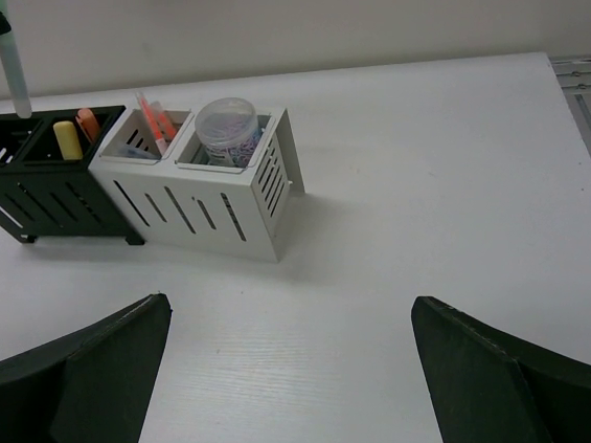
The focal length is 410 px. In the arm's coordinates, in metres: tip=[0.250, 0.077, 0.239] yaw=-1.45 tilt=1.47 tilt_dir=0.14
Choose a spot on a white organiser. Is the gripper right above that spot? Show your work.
White organiser: at (188, 203)
Going straight down, the gripper lands at: (340, 437)
Gap right in the picture ≈ -0.131 m
Gap up in the picture ≈ 0.202 m
Picture right, in the arm's axes = (cos(yaw), sin(yaw)) = (cos(-1.45), sin(-1.45)) = (0.121, -0.993)
Picture up, in the arm's axes = (-sin(yaw), cos(yaw)) = (0.993, 0.121)
Move = gap right * picture right + gap up * picture up = -0.131 * (0.121, -0.993) + 0.202 * (0.993, 0.121) = (0.185, 0.155) m
Goal = tip + move = (0.250, 0.077) + (0.185, 0.155) = (0.435, 0.232) m
Length of the move = sqrt(0.185^2 + 0.155^2) = 0.241 m
Lined up (within 0.02 m)? 0.241 >= 0.02, so no
